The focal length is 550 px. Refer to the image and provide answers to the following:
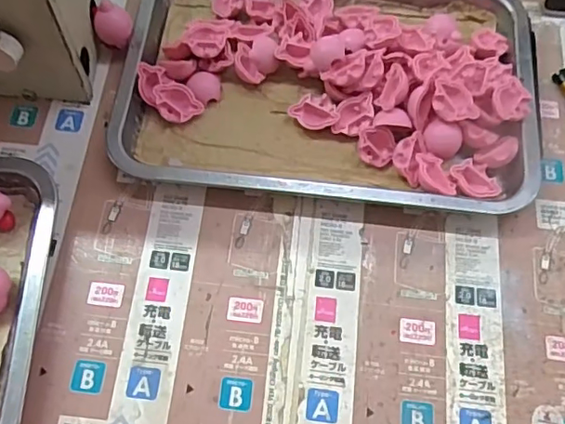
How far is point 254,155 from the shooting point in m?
0.417

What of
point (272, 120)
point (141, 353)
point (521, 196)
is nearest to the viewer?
point (141, 353)

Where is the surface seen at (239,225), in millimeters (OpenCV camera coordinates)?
(-32, 10, 392)

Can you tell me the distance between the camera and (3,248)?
0.372m

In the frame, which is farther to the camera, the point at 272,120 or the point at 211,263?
the point at 272,120

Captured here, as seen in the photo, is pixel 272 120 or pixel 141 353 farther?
pixel 272 120

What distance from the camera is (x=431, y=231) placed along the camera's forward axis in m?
0.397

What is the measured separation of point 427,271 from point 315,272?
7.8cm

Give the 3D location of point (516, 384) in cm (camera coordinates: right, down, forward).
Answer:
(15.1, 11.2, 35.3)

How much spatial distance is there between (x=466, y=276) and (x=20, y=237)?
1.030 ft

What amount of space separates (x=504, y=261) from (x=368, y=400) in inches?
5.49

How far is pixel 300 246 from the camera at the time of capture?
38.8cm

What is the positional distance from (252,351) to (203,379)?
3.6cm

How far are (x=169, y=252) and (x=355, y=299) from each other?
0.134m

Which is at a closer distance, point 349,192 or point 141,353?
point 141,353

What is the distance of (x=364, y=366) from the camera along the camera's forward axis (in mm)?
353

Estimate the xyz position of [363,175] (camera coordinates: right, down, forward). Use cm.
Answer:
(6.0, -2.7, 41.3)

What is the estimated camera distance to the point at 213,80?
1.425 feet

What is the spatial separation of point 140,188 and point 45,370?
0.470 ft

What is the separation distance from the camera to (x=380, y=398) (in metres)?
0.345

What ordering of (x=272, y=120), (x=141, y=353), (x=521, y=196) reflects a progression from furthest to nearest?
(x=272, y=120)
(x=521, y=196)
(x=141, y=353)

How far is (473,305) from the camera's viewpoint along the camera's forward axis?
1.233 ft

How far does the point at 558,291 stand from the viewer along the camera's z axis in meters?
0.382
